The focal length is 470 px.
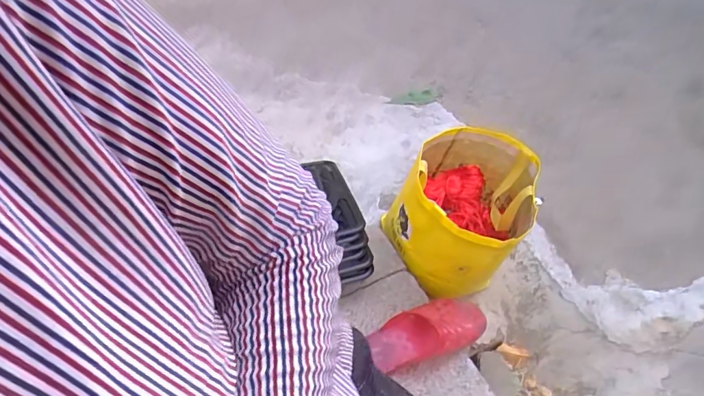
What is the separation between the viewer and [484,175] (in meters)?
0.96

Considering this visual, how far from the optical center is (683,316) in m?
0.96

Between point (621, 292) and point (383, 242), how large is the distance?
52.3 centimetres

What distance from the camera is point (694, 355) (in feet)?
2.96

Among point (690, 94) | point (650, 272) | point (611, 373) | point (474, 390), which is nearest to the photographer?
point (474, 390)

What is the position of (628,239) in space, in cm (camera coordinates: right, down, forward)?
(62.2, 9.3, 105.7)

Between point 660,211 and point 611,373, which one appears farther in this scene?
point 660,211

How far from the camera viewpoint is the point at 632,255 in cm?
103.5

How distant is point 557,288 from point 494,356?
0.709 ft

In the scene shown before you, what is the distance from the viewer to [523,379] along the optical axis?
927mm

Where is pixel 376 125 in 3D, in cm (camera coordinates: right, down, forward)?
(7.2, -20.8, 135.4)

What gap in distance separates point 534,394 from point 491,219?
0.35 metres

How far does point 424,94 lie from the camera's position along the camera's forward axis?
56.78 inches

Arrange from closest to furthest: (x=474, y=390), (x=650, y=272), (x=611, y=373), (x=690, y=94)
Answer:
(x=474, y=390) → (x=611, y=373) → (x=650, y=272) → (x=690, y=94)

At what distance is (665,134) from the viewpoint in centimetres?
121.9

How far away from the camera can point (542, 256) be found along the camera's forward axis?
3.397 ft

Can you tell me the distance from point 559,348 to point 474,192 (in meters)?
0.36

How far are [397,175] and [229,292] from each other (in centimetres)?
88.5

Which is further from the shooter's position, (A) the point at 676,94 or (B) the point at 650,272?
(A) the point at 676,94

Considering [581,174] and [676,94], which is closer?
[581,174]

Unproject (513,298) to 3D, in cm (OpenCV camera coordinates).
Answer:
(34.5, 21.4, 100.0)

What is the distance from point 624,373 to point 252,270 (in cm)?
88.7

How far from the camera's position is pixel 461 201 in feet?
3.11
